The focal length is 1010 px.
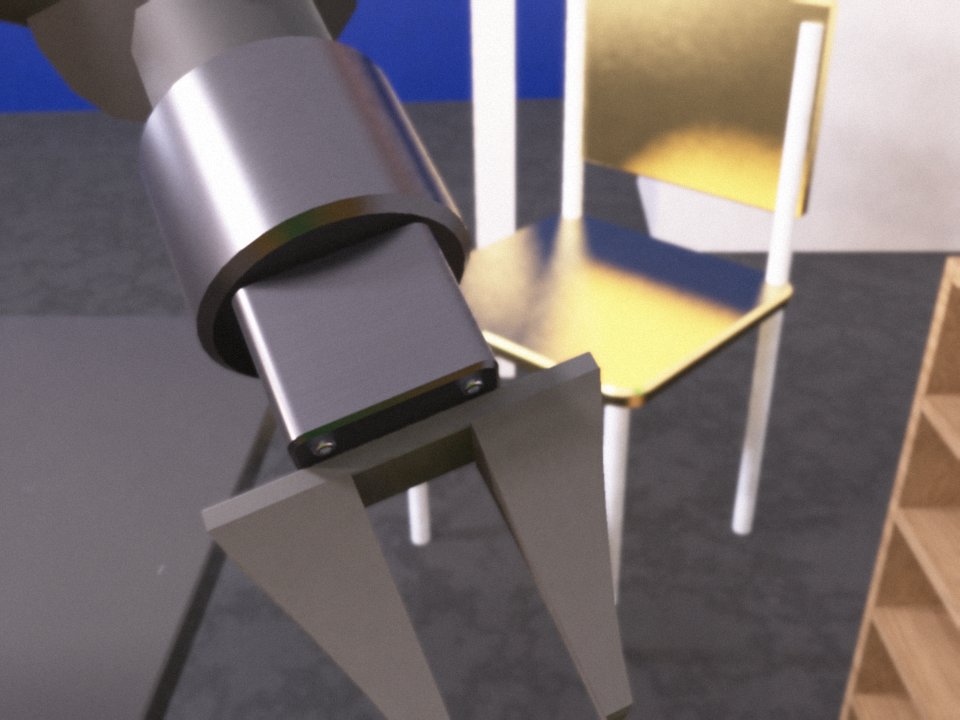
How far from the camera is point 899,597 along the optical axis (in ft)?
3.683

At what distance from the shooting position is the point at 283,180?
0.224 meters

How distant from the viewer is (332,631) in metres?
0.206

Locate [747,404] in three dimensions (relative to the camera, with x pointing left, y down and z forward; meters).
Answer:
(-0.535, 0.089, 2.027)

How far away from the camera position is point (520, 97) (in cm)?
390.7

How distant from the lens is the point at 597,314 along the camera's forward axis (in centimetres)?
138.8

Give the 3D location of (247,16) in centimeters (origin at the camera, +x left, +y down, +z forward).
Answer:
(6.0, -8.9, 26.2)

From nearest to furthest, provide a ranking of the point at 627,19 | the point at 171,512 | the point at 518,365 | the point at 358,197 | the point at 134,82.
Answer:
1. the point at 358,197
2. the point at 134,82
3. the point at 171,512
4. the point at 518,365
5. the point at 627,19

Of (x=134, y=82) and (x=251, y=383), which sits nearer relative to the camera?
(x=134, y=82)

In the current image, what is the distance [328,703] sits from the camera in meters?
1.398

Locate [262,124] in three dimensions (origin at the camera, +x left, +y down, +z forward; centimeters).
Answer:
(5.0, -5.4, 23.2)

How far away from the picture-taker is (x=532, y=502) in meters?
0.215

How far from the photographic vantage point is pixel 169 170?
0.242 metres

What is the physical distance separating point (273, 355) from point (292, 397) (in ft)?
0.037

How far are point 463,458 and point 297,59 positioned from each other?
0.104 metres

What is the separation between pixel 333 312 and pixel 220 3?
9.9cm

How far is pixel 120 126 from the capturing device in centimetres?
370.5

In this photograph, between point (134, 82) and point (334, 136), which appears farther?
point (134, 82)

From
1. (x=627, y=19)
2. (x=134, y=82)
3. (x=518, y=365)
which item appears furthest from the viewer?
(x=627, y=19)

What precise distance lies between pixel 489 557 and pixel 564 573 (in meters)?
1.466

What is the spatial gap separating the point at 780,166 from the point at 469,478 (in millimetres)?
781

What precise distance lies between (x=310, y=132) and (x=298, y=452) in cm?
7.4

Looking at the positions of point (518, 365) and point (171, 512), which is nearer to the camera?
point (171, 512)
